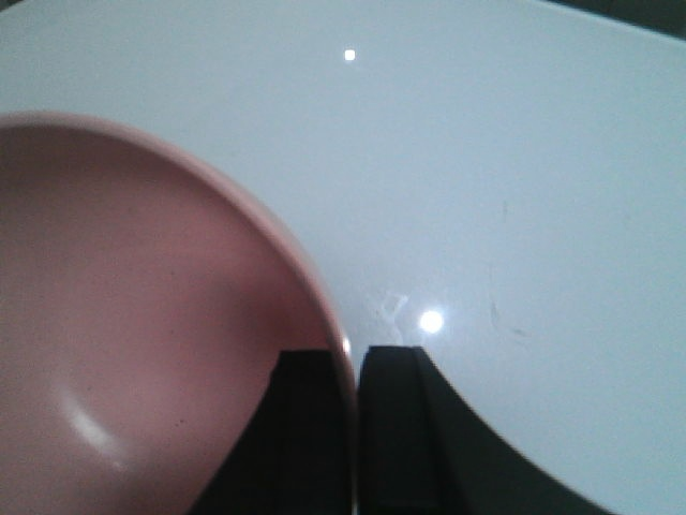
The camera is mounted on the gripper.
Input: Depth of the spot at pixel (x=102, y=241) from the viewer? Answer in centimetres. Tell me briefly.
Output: Along the camera's viewing axis, the spot at pixel (x=102, y=241) is 14.7cm out.
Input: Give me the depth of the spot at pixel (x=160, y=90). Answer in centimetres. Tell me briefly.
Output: The camera is separated from the spot at pixel (x=160, y=90) by 50.8cm.
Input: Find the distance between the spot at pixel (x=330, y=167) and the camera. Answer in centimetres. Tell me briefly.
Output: The distance from the camera to the spot at pixel (x=330, y=167) is 43.6cm.
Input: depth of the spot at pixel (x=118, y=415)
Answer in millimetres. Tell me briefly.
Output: Along the camera's viewing axis, the spot at pixel (x=118, y=415) is 160mm out.
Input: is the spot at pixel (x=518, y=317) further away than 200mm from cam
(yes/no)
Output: yes
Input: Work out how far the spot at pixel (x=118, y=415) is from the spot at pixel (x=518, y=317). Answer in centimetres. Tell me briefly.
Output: Going straight from the spot at pixel (x=118, y=415) to the spot at pixel (x=518, y=317) covers 26.1cm.
